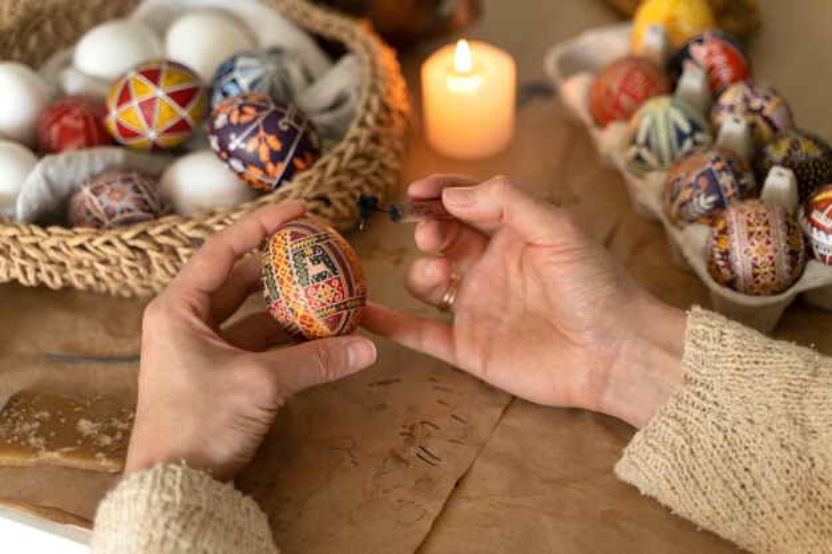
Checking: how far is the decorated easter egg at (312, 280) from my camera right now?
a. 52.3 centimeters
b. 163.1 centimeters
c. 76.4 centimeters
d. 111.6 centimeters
a. 52.3 centimeters
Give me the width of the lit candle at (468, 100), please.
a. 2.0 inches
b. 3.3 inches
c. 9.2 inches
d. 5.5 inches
a. 2.0 inches
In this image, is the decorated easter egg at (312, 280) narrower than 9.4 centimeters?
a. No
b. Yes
b. Yes
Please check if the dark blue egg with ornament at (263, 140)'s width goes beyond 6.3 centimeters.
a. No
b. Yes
a. No
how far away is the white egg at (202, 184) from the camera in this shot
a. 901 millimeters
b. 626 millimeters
b. 626 millimeters
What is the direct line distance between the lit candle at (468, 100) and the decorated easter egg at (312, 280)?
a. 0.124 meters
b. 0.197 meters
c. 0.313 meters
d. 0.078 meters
b. 0.197 meters
